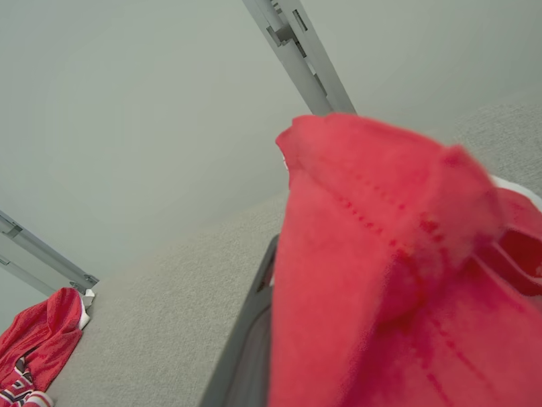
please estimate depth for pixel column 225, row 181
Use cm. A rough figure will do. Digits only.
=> 80
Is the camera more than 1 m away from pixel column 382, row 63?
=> no
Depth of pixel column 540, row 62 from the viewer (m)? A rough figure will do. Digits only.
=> 0.51
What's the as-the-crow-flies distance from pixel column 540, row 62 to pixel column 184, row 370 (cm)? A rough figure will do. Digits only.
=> 66
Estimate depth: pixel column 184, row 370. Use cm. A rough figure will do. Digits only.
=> 27
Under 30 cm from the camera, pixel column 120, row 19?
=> no
